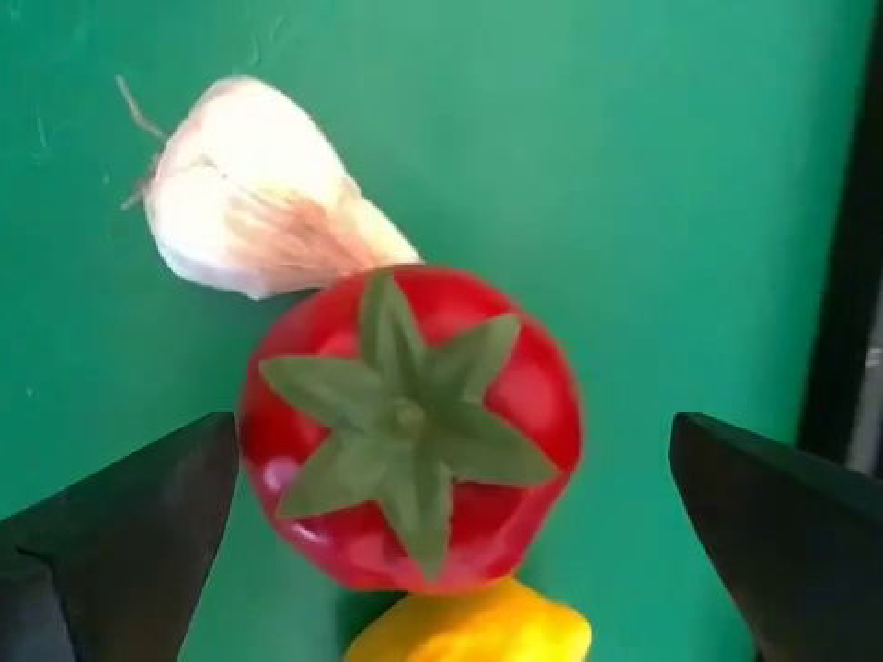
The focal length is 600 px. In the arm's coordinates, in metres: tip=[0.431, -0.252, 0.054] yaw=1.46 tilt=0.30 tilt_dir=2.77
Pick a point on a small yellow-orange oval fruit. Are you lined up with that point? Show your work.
Small yellow-orange oval fruit: at (471, 631)
Going straight down, the gripper lands at: (451, 435)
Error right in the image ~ 0.009 m
Error up in the image ~ -0.051 m
Image right, in the arm's axes = (cos(yaw), sin(yaw)) = (cos(1.46), sin(1.46)) = (0.111, 0.994)
Image up, in the arm's axes = (-sin(yaw), cos(yaw)) = (-0.994, 0.111)
Move = error right * image right + error up * image up = 0.009 * (0.111, 0.994) + (-0.051) * (-0.994, 0.111) = (0.052, 0.003) m
New position = tip + move = (0.431, -0.252) + (0.052, 0.003) = (0.483, -0.249) m
Length of the move = sqrt(0.052**2 + 0.003**2) = 0.052 m
Lined up (within 0.02 m)? 0.052 >= 0.02, so no
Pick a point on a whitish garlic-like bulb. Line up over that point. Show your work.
Whitish garlic-like bulb: at (256, 210)
Going straight down, the gripper lands at: (451, 435)
Error right in the image ~ -0.036 m
Error up in the image ~ 0.041 m
Image right, in the arm's axes = (cos(yaw), sin(yaw)) = (cos(1.46), sin(1.46)) = (0.111, 0.994)
Image up, in the arm's axes = (-sin(yaw), cos(yaw)) = (-0.994, 0.111)
Move = error right * image right + error up * image up = -0.036 * (0.111, 0.994) + 0.041 * (-0.994, 0.111) = (-0.045, -0.031) m
New position = tip + move = (0.431, -0.252) + (-0.045, -0.031) = (0.386, -0.283) m
Length of the move = sqrt((-0.045)**2 + (-0.031)**2) = 0.055 m
Lined up before moving (within 0.02 m)? 0.055 >= 0.02, so no
